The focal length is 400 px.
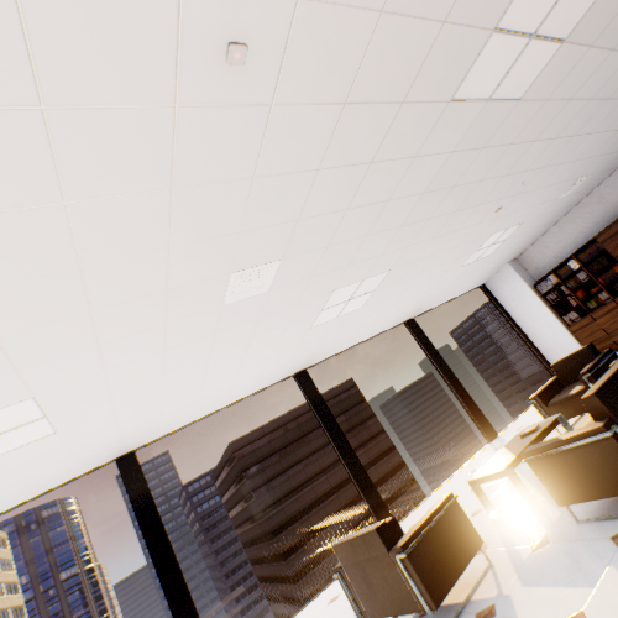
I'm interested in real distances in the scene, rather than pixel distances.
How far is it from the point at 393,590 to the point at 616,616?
61.1 inches

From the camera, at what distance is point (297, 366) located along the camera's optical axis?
703cm

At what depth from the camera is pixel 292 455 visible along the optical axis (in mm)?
62870

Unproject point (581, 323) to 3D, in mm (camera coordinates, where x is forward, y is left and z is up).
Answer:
(8562, -6215, -312)

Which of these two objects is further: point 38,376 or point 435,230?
point 435,230

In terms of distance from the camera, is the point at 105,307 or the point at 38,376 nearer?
the point at 105,307

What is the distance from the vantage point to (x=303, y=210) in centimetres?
302

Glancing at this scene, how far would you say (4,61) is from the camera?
138cm

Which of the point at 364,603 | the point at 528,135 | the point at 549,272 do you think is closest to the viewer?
the point at 364,603

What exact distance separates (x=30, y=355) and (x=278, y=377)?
4.45 metres

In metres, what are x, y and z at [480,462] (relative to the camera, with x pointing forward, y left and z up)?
(6.80, -3.00, -2.67)

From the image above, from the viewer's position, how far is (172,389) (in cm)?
480

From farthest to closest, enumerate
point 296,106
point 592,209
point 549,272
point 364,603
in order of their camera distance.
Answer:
point 549,272 > point 592,209 > point 364,603 > point 296,106

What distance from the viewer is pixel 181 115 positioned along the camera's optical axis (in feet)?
6.08

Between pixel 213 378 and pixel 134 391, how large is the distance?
1128mm

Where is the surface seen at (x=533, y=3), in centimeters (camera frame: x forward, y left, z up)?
(235, -144, 196)

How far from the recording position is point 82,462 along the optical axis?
17.3 feet

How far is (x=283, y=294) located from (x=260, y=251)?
3.30ft

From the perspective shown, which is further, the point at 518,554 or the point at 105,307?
the point at 518,554

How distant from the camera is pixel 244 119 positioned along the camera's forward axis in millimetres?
2040

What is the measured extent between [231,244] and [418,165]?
174cm

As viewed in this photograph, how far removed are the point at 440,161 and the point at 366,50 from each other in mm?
1687

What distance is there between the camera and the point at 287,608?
6278 centimetres
